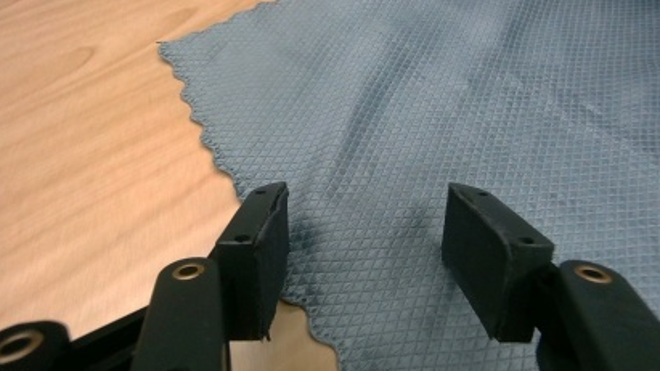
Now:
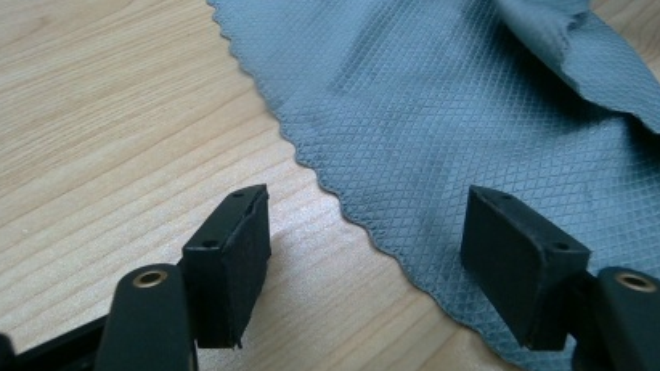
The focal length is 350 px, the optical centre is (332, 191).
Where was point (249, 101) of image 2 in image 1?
[219, 186]
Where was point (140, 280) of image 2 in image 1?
on the gripper
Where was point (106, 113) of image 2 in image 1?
[53, 206]
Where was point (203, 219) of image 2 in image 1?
hidden
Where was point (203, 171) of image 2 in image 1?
hidden
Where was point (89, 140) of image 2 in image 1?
[30, 244]
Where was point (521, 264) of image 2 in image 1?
on the gripper
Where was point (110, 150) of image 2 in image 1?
[55, 257]
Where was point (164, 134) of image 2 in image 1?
[120, 232]
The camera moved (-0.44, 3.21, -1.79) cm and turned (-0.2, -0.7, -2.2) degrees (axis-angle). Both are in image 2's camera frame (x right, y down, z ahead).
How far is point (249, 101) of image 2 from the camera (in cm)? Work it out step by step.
In image 1: (219, 186)
Lens distortion: small
Corrected for the turn = (219, 186) rotated by (0.2, 0.7, 2.2) degrees = (224, 181)
Parallax in y = 181 − 101 = 80 px
Pixels from centre = 181 − 191 = -10 px
Depth = (focal length × move down − pixels from centre × move ahead) ÷ parallax = (350 × 3.21 − (-10) × (-1.79)) ÷ 80 = (1123.5 − 17.9) ÷ 80 = 1105.6 ÷ 80 = 13.8 cm
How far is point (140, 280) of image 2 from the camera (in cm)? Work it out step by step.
In image 1: it moves with the camera, so can't triangulate
Estimated depth ≈ 6.5 cm
